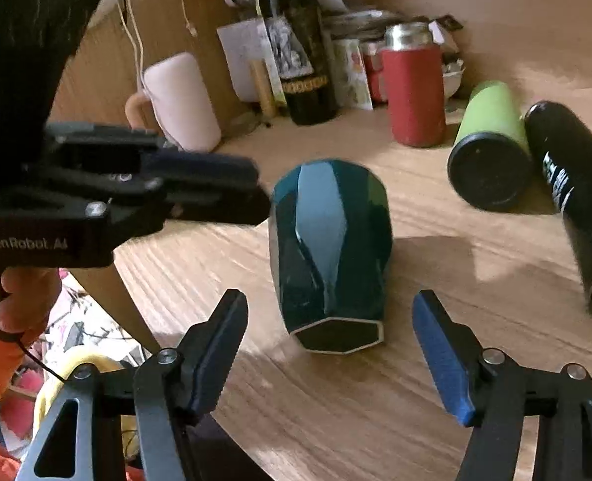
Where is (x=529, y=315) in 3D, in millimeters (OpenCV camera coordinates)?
(131, 46, 133)

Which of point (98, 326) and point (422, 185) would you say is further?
point (98, 326)

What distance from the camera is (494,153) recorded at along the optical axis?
0.558ft

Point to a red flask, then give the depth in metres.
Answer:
(413,89), 0.252 metres

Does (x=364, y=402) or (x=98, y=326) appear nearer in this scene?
(x=364, y=402)

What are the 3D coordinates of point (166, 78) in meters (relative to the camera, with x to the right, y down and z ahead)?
(-0.182, -0.212, 0.344)

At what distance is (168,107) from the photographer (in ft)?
1.202

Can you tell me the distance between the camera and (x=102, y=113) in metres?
0.369

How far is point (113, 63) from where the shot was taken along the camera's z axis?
13.59 inches

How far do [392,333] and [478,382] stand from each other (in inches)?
3.71

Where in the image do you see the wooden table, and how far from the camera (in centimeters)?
(433, 411), 11.8 centimeters

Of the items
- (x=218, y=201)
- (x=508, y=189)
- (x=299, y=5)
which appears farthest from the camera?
(x=299, y=5)

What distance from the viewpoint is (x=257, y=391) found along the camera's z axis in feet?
0.503

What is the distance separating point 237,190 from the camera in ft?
0.391

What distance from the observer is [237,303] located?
111mm

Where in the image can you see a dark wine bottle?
(294, 40)

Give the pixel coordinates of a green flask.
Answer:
(492, 149)

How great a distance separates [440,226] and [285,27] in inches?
12.11

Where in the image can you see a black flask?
(586, 198)

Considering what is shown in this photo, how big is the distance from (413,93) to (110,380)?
0.309 metres

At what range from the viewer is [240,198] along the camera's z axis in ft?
0.397

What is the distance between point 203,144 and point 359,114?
22.9cm
